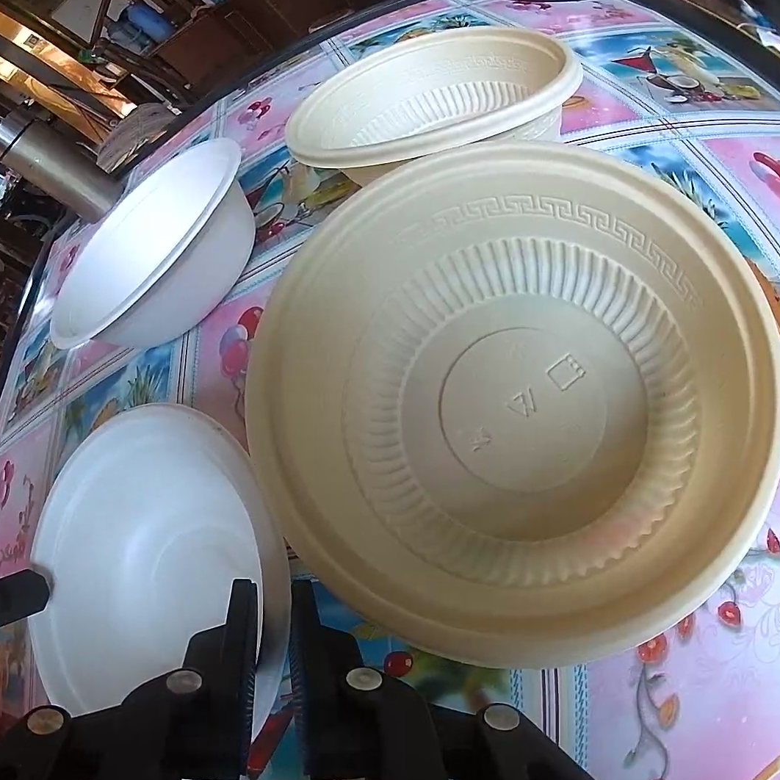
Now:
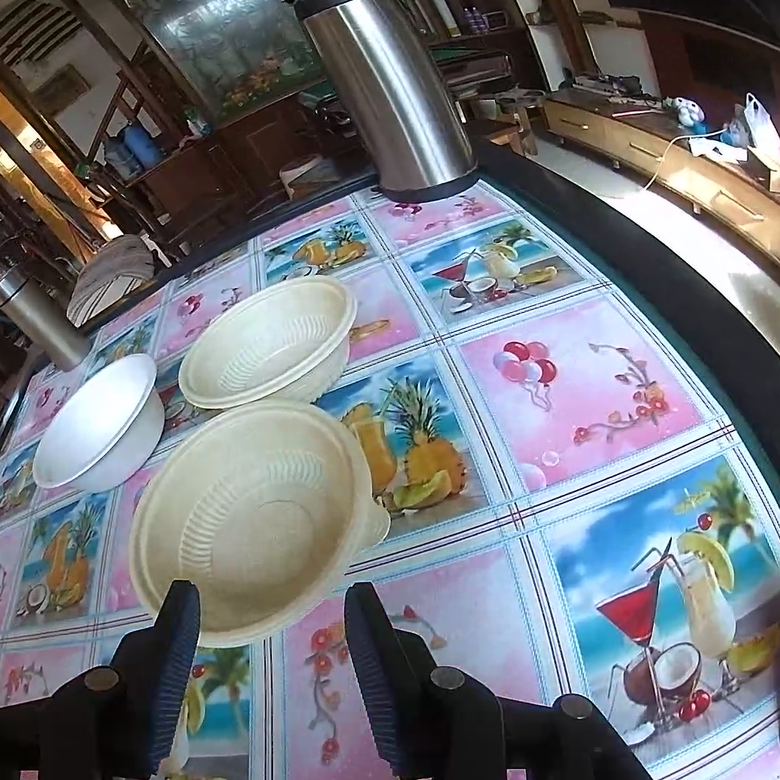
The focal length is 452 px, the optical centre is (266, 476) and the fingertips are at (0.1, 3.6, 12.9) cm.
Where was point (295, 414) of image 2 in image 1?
[552, 165]
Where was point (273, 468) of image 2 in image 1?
[509, 269]
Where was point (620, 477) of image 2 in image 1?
out of view
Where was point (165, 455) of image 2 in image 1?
[269, 270]
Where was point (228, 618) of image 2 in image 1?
[458, 555]
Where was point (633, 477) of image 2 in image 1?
out of view
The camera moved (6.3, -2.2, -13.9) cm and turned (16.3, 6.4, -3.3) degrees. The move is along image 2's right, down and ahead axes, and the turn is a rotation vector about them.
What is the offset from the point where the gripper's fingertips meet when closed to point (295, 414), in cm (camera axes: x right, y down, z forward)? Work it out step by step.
Match in image 1: (552, 165)
Lens distortion: too large to triangulate
Depth ≈ 25.8 cm
Right of the camera = (x - centre x) × depth / focal length = (295 - 266) × 25.8 / 452 = 1.7 cm
Down from the camera = (y - centre y) × depth / focal length = (414 - 476) × 25.8 / 452 = -3.5 cm
From the fingertips = (right, down, depth) - fingertips = (1.7, -3.5, 25.8) - (0.1, 3.6, 12.9) = (1.6, -7.1, 12.9) cm
Between the fingers? no
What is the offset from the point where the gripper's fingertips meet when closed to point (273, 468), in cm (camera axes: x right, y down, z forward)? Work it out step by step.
Match in image 1: (509, 269)
Lens distortion: too large to triangulate
Depth ≈ 29.1 cm
Right of the camera = (x - centre x) × depth / focal length = (273 - 266) × 29.1 / 452 = 0.5 cm
Down from the camera = (y - centre y) × depth / focal length = (468 - 476) × 29.1 / 452 = -0.5 cm
From the fingertips = (right, down, depth) - fingertips = (0.5, -0.5, 29.1) - (0.1, 3.6, 12.9) = (0.4, -4.1, 16.2) cm
Between the fingers? no
